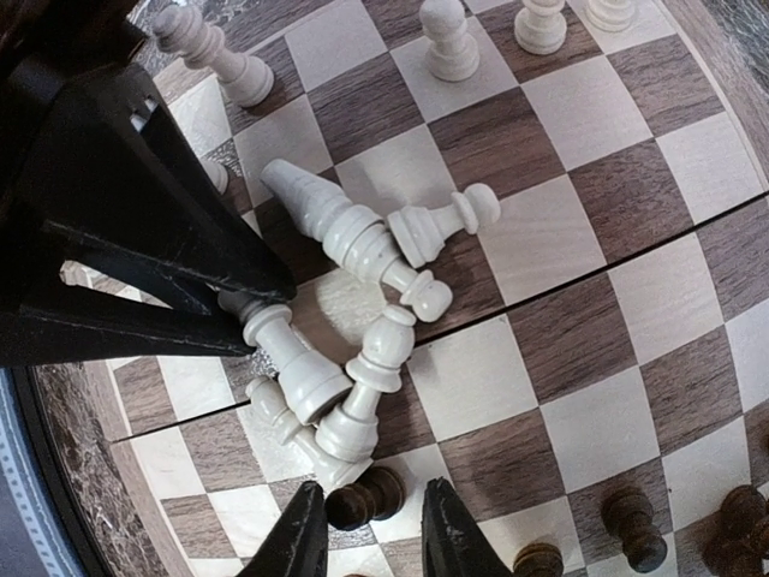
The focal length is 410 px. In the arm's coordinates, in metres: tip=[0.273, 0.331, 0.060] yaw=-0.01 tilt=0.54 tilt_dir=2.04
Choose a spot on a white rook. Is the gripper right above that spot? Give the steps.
White rook: at (541, 23)
Spot straight below the gripper: (381, 487)
Offset right in the image ≈ 0.047 m
Offset up in the image ≈ 0.126 m
Image right, in the arm's axes = (cos(yaw), sin(yaw)) = (cos(-0.01), sin(-0.01)) = (1.000, -0.010)
Image up, in the arm's axes = (-sin(yaw), cos(yaw)) = (0.010, 1.000)
Move = offset right × image right + offset up × image up = 0.047 × (1.000, -0.010) + 0.126 × (0.010, 1.000) = (0.048, 0.126) m
Target = tip + move = (0.273, 0.331) + (0.048, 0.126) = (0.321, 0.457) m
Length of the move = √(0.048² + 0.126²) = 0.135 m
Lined up (within 0.02 m)? 0.135 ≥ 0.02, so no
